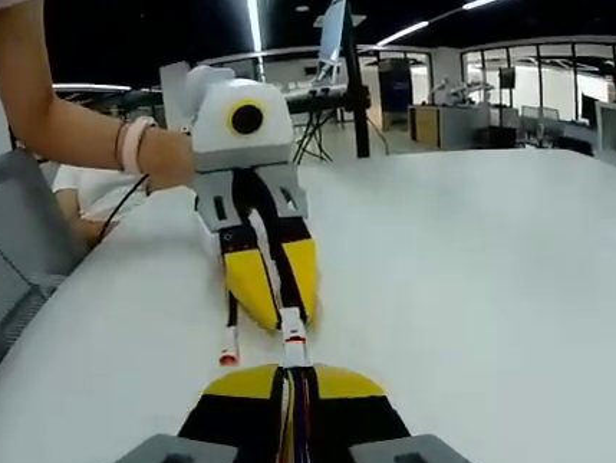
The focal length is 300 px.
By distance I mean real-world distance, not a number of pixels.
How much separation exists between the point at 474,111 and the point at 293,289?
17.673 ft

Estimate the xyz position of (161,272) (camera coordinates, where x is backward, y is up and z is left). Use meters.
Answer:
(-0.259, -0.038, 0.136)

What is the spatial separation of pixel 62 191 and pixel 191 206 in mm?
634

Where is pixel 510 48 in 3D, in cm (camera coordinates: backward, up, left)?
(-430.5, 369.6, -417.5)

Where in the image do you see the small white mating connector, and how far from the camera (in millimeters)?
[293, 350], 136 millimeters

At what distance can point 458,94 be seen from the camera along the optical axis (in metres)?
4.62

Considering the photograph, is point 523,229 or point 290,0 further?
point 290,0

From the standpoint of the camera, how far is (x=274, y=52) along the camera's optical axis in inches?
213.50

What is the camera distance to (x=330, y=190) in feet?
1.45

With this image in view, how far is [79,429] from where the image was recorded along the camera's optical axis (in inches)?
3.99

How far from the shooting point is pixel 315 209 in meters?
0.37

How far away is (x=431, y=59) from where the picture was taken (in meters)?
5.43

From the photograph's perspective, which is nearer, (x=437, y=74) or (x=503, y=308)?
(x=503, y=308)

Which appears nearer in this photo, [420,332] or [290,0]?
[420,332]

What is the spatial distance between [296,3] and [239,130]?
5091 mm

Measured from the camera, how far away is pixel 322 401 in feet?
0.28

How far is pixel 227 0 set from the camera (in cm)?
334.3

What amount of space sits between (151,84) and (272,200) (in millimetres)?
6695
